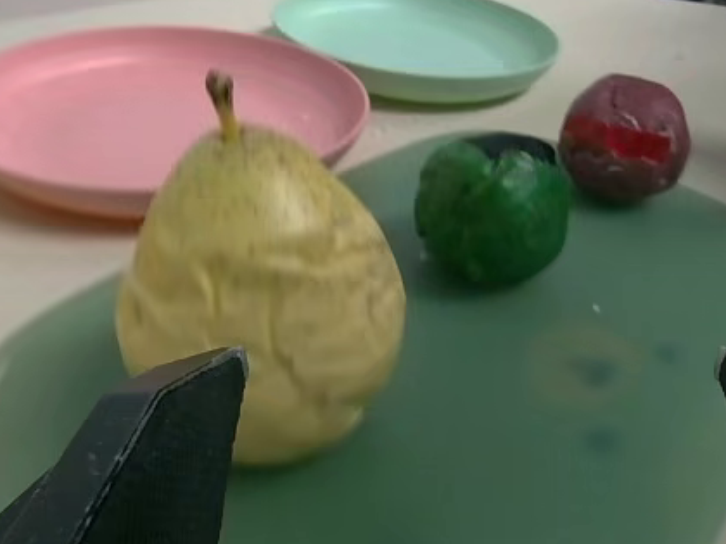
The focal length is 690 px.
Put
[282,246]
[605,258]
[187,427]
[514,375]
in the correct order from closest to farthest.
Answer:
1. [187,427]
2. [282,246]
3. [514,375]
4. [605,258]

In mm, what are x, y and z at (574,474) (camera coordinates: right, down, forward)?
(62, 59, 191)

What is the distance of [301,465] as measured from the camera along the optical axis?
188 millimetres

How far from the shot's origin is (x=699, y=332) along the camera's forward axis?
9.70 inches

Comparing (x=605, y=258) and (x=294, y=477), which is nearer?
(x=294, y=477)

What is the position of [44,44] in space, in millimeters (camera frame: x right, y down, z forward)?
(-171, -123, 386)

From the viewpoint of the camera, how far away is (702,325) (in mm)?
250

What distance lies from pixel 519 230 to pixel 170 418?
0.603 feet

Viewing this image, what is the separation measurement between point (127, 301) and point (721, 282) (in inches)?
9.16

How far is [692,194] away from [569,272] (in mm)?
113

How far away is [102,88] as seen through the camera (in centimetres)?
39.3

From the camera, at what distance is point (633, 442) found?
0.661ft

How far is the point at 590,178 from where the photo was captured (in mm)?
310

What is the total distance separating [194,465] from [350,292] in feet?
0.28

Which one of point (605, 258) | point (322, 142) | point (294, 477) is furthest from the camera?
point (322, 142)

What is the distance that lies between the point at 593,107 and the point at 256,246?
0.687ft

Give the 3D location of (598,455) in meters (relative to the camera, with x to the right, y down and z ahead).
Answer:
(0.071, 0.055, 0.197)

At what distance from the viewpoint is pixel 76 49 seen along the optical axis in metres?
0.40

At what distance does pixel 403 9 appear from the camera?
54.5 centimetres

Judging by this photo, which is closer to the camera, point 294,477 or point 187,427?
point 187,427

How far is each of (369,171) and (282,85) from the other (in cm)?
10.2

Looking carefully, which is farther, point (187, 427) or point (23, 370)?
point (23, 370)

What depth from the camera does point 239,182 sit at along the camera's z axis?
158mm
